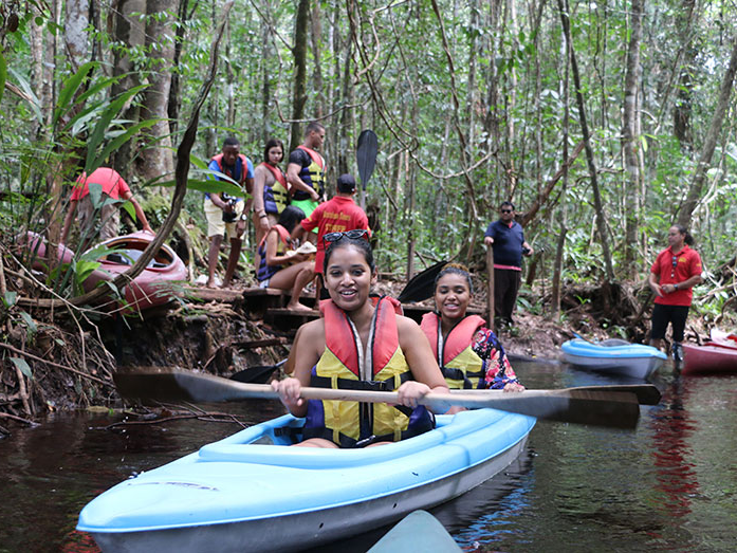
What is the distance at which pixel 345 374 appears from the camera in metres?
3.56

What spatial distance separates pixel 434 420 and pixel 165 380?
134cm

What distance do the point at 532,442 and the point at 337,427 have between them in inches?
88.8

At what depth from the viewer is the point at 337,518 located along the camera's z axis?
2839 millimetres

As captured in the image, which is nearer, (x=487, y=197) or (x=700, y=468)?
(x=700, y=468)

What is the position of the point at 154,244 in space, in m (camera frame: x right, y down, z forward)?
(-1.37, -0.20, 5.10)

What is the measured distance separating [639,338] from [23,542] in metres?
10.4

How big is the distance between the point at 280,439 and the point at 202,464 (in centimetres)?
84

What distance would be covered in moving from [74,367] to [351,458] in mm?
3133

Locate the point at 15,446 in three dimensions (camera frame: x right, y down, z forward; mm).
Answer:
(-1959, 945, 4400)

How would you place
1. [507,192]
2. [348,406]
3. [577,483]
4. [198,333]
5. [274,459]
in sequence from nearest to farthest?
[274,459] < [348,406] < [577,483] < [198,333] < [507,192]

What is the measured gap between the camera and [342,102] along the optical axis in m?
12.4

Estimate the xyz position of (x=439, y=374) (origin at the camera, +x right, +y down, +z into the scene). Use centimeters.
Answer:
(32, 45, 363)

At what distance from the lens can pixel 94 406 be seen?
219 inches

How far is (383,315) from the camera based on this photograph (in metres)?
3.62

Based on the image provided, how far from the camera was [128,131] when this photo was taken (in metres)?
4.89

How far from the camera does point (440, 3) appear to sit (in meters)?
14.4

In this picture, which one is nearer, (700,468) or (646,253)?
(700,468)

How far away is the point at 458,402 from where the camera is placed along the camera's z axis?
3.38 meters

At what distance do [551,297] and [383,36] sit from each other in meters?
5.30

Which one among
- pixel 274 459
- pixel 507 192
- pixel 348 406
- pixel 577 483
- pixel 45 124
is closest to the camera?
pixel 274 459

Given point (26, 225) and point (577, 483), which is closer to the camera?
point (577, 483)

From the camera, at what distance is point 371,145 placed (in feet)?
27.9
